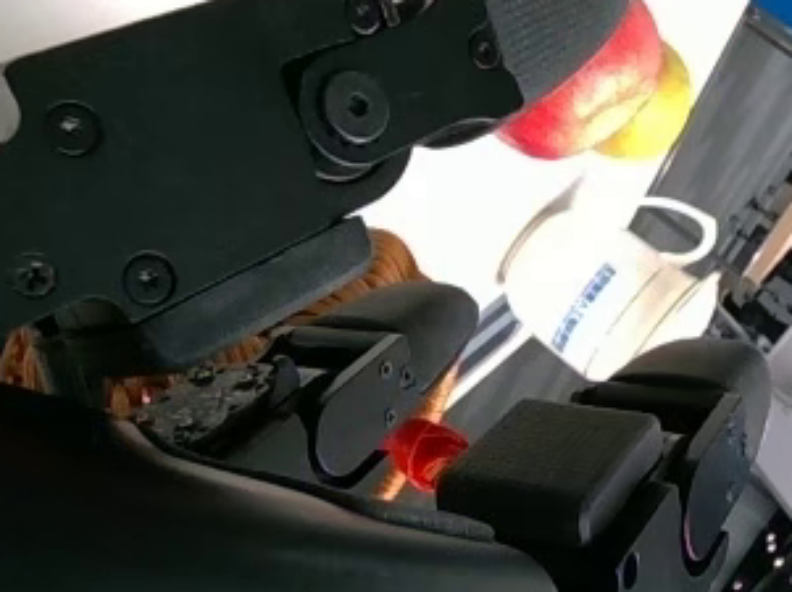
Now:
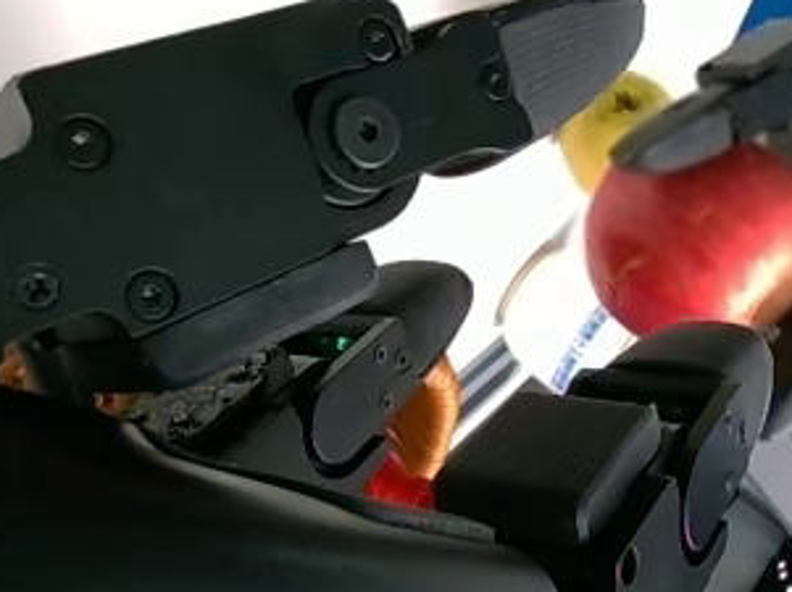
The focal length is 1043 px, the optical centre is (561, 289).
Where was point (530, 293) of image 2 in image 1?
[531, 253]
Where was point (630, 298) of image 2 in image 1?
moved
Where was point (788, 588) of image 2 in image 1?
[776, 560]
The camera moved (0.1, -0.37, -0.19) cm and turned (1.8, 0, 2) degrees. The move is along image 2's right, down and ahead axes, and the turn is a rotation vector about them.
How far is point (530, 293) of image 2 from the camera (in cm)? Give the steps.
Match in image 1: (531, 253)
Lens distortion: small
Corrected for the turn = (531, 253) rotated by (-1.8, 0, -2) degrees = (530, 287)
Parallax in y = 287 − 293 = -6 px, too small to triangulate
Estimated depth ≈ 60.2 cm
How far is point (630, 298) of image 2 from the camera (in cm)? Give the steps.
Match in image 1: it moved, so can't triangulate
Estimated depth ≈ 32.8 cm
